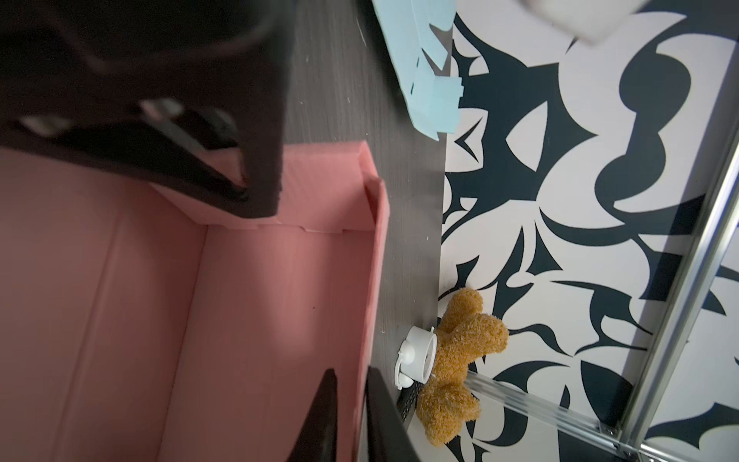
For pixel 554,282 versus pixel 126,310, closer to the camera is pixel 126,310.
From the camera's viewpoint, the closer of pixel 453,184 and pixel 487,50 is pixel 487,50.
Of pixel 307,352 and pixel 646,243, the one farther from the camera is pixel 646,243.
As the crow flies, pixel 646,243 to pixel 453,184 is thirty-seven centimetres.
The depth of pixel 594,194 is fifty-one centimetres.
